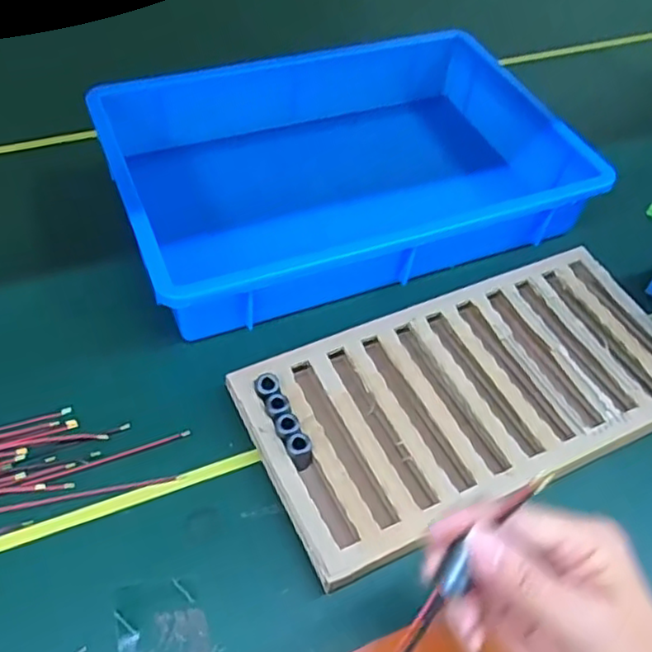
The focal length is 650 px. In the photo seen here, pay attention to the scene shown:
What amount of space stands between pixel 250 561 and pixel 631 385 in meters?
0.326

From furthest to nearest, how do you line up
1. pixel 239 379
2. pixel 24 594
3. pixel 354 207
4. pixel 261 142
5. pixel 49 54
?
pixel 49 54 > pixel 261 142 > pixel 354 207 > pixel 239 379 > pixel 24 594

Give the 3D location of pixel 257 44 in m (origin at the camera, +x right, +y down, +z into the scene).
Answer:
(-0.125, -0.513, 1.182)

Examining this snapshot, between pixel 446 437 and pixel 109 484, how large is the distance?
0.807ft

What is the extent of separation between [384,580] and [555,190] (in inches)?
16.09

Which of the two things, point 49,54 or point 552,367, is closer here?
point 552,367

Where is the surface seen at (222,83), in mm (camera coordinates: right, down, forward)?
(-109, -256, 687)

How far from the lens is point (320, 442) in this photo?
1.549ft

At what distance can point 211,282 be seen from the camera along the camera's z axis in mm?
541

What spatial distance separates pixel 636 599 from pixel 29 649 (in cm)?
34.6

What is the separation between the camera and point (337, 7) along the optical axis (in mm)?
1142

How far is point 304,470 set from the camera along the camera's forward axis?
473 mm

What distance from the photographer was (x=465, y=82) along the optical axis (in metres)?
0.728

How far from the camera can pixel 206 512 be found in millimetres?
456

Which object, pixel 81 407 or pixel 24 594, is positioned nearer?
pixel 24 594

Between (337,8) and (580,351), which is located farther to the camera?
(337,8)

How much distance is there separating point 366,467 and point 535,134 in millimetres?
393

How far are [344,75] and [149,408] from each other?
0.438m

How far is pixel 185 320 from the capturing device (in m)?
0.530

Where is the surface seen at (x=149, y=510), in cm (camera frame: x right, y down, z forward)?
(-12.3, 12.8, 45.2)

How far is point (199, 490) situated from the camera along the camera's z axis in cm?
46.5

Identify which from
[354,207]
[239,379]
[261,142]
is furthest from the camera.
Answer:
[261,142]

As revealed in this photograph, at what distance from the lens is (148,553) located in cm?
43.5
